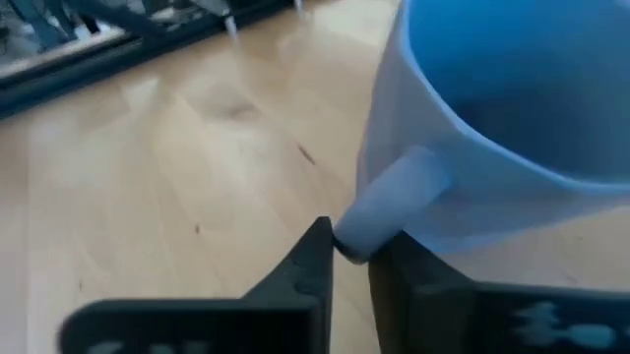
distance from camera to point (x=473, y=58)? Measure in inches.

Around 5.5 inches.

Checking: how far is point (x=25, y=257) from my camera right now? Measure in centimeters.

Its depth is about 19.9 centimeters.

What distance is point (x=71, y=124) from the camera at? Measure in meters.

0.299 meters.

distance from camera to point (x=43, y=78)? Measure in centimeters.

Depth: 35.4 centimeters.

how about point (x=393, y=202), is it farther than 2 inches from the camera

Yep.

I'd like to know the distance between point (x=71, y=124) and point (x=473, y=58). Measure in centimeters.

I'd say 33.9 centimeters.

